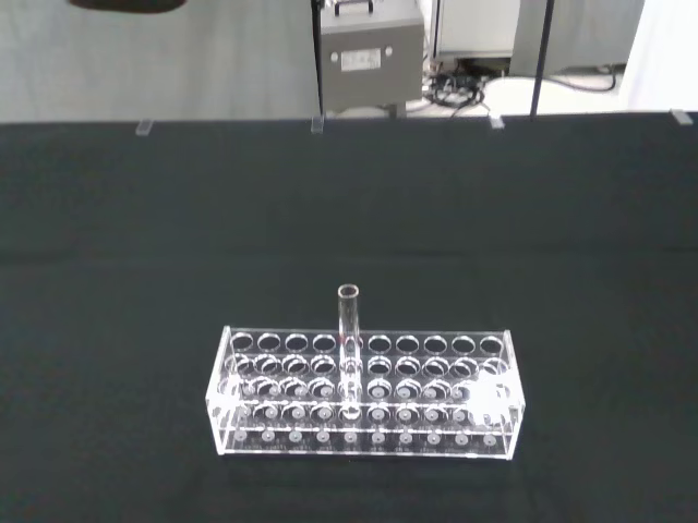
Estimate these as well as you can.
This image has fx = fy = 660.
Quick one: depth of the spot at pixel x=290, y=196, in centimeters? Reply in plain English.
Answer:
The camera sees the spot at pixel x=290, y=196 at a depth of 87 centimeters.
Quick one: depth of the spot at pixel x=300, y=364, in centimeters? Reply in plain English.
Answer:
The camera sees the spot at pixel x=300, y=364 at a depth of 56 centimeters.
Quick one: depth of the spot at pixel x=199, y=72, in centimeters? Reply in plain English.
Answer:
The camera sees the spot at pixel x=199, y=72 at a depth of 200 centimeters.
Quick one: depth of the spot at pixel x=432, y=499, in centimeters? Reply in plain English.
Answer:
The camera sees the spot at pixel x=432, y=499 at a depth of 54 centimeters.
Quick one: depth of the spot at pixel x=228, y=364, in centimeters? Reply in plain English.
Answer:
The camera sees the spot at pixel x=228, y=364 at a depth of 57 centimeters.
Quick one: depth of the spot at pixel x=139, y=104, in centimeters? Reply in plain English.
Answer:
The camera sees the spot at pixel x=139, y=104 at a depth of 203 centimeters.
